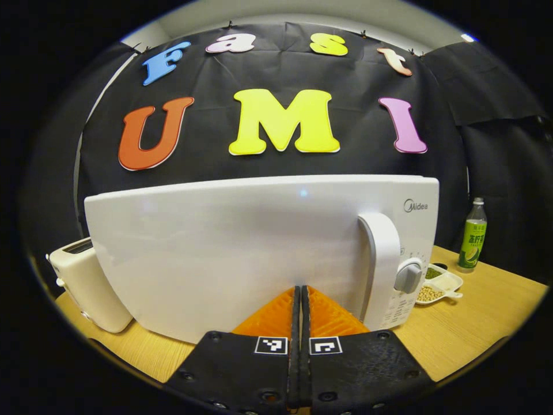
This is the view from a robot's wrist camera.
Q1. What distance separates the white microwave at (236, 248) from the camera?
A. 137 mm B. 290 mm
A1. A

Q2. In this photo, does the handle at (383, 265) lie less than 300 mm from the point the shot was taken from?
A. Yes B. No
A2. A

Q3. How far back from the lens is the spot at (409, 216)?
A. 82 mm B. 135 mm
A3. B

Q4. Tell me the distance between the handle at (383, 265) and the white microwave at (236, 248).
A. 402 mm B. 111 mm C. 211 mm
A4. B

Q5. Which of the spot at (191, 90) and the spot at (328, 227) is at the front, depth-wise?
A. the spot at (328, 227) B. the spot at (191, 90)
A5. A

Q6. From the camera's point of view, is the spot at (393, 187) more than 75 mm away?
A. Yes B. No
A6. A

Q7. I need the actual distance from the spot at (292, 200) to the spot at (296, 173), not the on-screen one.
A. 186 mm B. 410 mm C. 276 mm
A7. B

